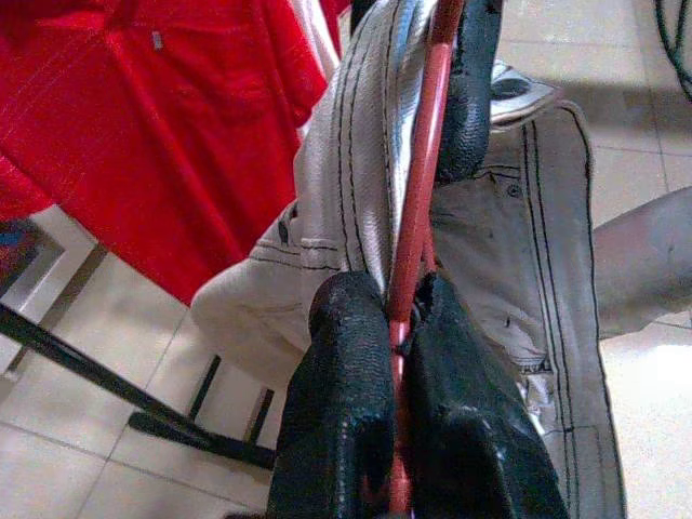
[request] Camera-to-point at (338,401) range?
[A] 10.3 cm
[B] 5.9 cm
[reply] B
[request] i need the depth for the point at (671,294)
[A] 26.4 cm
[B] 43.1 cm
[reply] A
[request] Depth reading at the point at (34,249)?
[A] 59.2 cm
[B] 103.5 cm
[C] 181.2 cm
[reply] B
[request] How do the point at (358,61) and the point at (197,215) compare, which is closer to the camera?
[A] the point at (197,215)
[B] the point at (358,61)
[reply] B
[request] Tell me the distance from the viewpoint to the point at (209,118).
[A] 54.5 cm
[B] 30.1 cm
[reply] A
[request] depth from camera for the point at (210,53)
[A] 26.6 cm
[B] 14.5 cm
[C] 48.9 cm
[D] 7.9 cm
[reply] C
